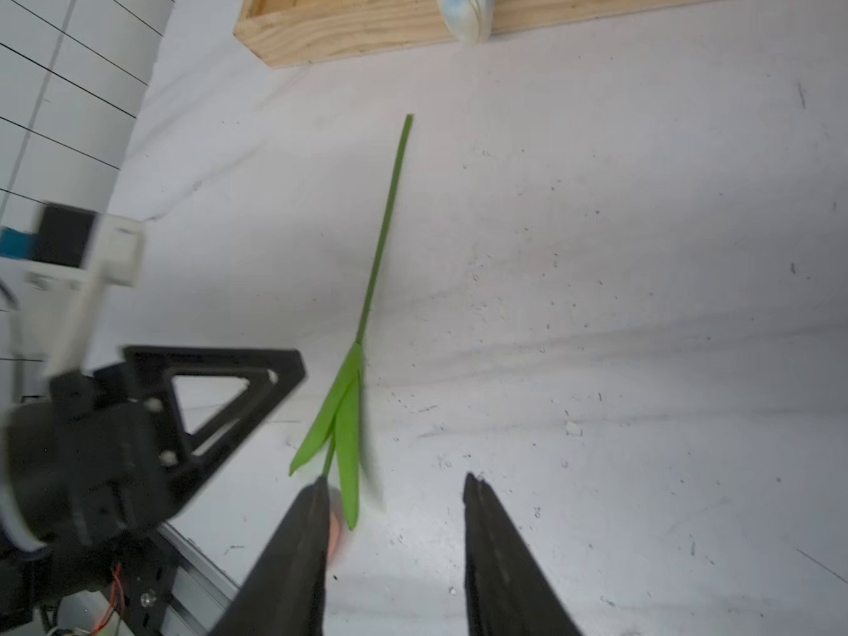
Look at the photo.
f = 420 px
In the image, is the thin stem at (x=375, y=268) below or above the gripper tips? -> above
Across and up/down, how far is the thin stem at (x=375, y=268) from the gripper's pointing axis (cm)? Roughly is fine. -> 2cm left, 6cm down
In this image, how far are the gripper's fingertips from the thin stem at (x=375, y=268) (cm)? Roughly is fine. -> 24cm
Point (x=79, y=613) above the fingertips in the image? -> no
